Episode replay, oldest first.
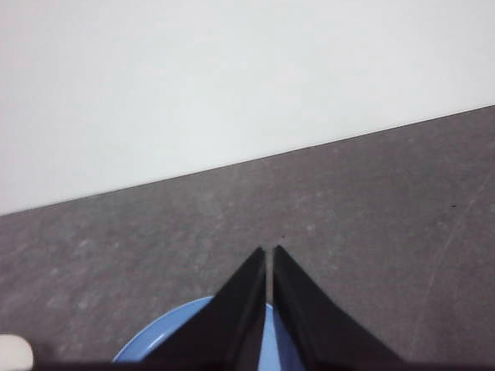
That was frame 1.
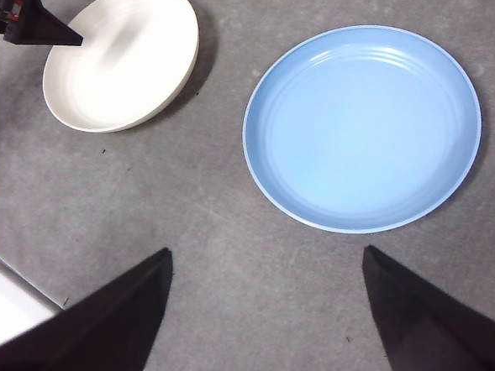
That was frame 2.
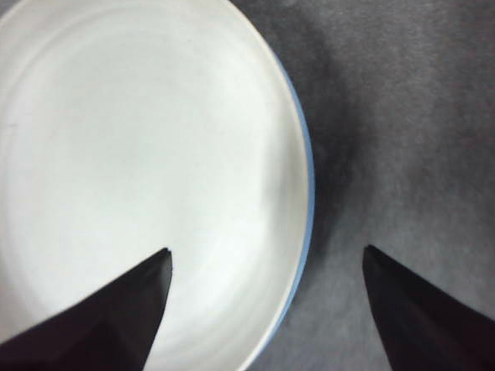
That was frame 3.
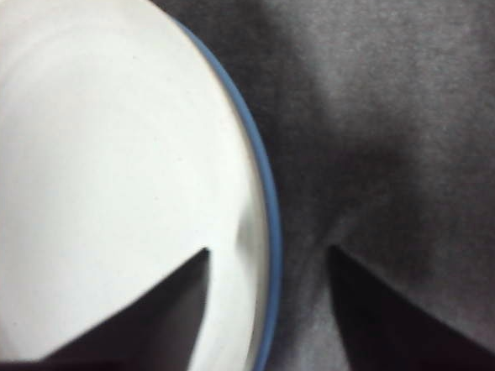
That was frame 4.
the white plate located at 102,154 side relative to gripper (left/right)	left
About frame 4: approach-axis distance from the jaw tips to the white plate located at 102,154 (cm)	5.2
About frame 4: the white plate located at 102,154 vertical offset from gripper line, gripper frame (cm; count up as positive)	1.8
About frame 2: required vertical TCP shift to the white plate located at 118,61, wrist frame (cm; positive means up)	2.6
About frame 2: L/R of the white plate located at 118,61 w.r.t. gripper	left
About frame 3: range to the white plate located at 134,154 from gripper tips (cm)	11.2
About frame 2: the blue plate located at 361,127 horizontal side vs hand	right
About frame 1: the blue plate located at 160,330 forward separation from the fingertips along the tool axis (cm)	21.4
